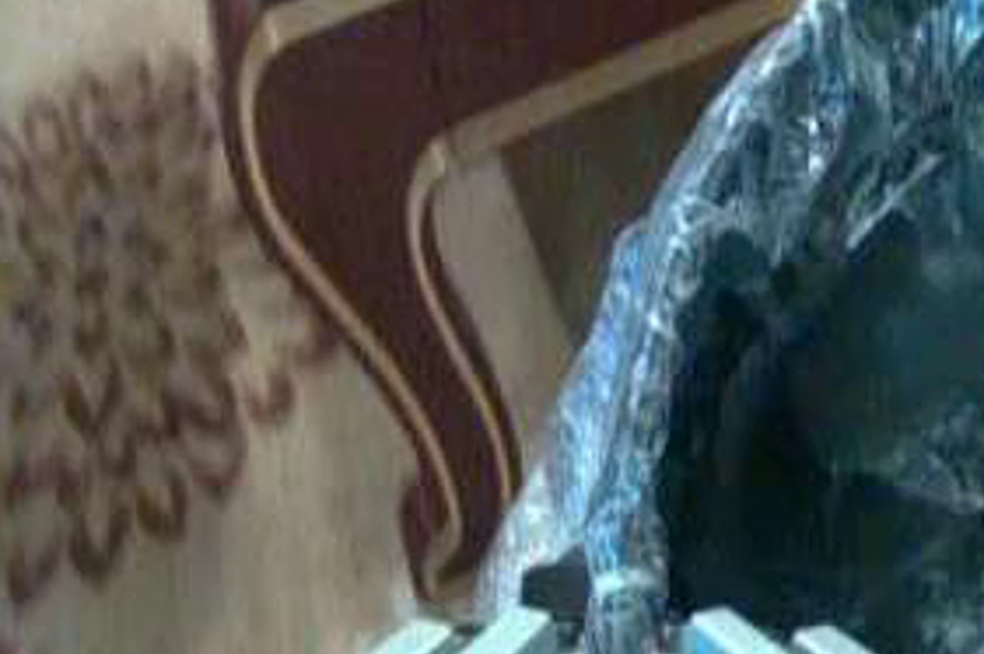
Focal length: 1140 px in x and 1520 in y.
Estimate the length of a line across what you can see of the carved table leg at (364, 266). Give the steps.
Real span ≈ 37.6 cm
Edge pixels: (312, 34), (438, 590)
Apparent span = √((438 - 312)² + (590 - 34)²) = 570 px
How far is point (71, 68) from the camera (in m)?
1.405
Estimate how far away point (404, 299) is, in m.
0.724
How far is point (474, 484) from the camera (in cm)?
82.4
